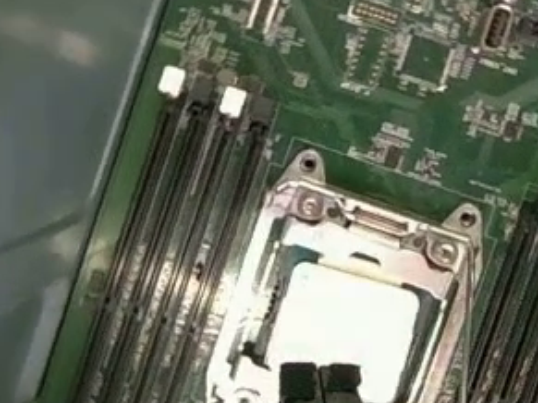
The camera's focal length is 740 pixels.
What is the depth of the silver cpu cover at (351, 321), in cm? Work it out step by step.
Real size ≈ 7.5 cm
Edge pixels: (238, 286), (453, 353)
Size in the image = √((453 - 238)² + (353 - 286)²) = 225 px
Depth = focal length × real size / size in the image = 740 × 7.5 / 225 = 24.7 cm
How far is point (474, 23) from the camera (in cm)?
24.4
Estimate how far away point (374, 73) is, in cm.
24.6
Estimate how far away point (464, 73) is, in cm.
24.4
